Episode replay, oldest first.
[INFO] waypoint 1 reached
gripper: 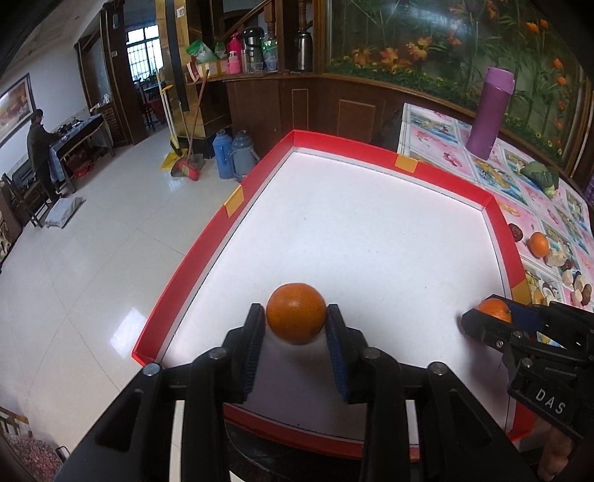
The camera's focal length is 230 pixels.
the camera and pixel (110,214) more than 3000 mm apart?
No.
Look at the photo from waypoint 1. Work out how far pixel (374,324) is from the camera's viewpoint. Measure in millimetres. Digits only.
131
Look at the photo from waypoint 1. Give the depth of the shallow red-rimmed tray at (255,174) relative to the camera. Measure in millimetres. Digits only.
188
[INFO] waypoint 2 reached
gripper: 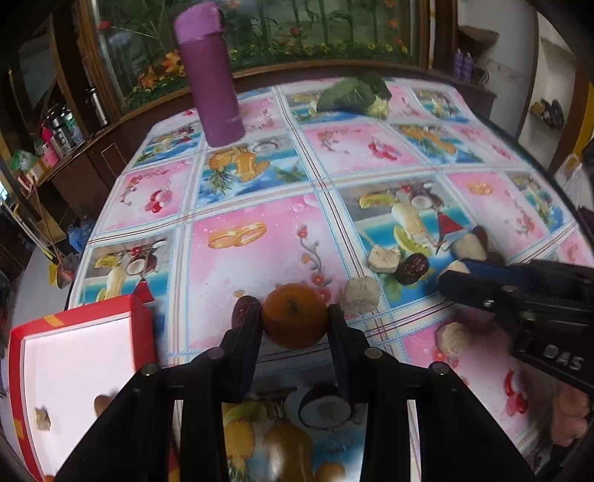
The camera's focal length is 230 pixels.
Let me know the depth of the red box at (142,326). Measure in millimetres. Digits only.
130
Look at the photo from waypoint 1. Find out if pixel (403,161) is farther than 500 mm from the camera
No.
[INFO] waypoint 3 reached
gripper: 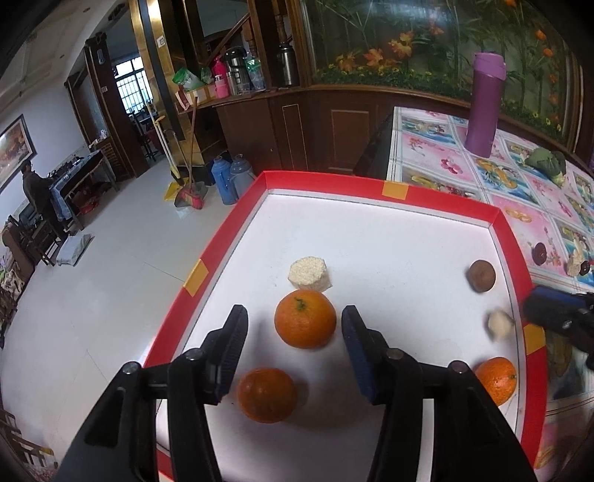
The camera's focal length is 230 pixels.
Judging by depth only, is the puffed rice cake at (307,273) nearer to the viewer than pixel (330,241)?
Yes.
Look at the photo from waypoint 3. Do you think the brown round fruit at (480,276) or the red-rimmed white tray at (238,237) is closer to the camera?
brown round fruit
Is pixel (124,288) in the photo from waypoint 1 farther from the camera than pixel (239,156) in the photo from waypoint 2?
Yes.
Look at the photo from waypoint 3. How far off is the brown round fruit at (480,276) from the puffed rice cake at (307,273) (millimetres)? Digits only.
134
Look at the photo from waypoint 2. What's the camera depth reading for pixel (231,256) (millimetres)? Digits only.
186
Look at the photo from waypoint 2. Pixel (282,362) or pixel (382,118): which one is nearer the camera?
pixel (282,362)
